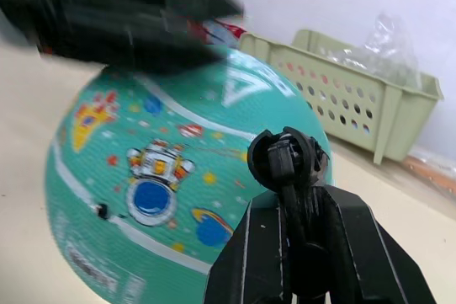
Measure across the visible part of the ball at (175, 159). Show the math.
True span ~ 14.5 cm
Endpoints: (82, 280), (254, 58)
Apparent span = sqrt((254 - 82)**2 + (280 - 58)**2) = 281 px
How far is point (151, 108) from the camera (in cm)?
15.1
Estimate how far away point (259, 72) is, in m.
0.178
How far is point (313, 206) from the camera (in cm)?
8.6
